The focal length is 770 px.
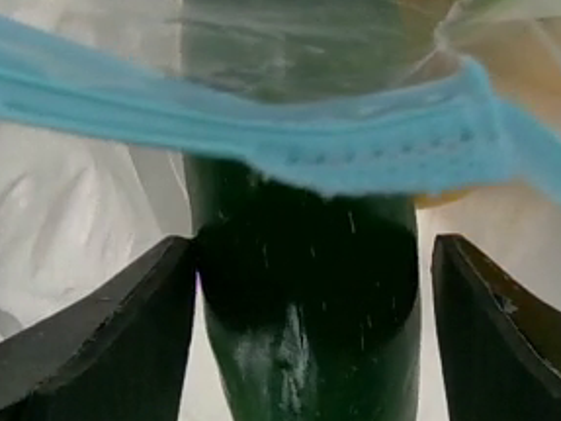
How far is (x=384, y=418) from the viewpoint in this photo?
14.2 cm

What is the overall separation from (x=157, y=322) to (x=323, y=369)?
0.103ft

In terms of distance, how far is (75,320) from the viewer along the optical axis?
0.336 feet

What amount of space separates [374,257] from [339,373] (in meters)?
0.021

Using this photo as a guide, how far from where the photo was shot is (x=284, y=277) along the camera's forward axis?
0.425ft

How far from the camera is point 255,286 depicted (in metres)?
0.133

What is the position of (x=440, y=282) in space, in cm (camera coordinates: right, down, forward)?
(3.0, 1.3, 14.3)

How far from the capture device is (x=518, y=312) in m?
0.103

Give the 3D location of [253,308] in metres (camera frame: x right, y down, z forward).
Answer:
(-0.004, 0.017, 0.134)

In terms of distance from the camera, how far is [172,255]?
133mm

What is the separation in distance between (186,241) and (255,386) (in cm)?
2.9

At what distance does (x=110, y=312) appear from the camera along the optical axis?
0.345ft

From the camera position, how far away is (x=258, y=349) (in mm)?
136
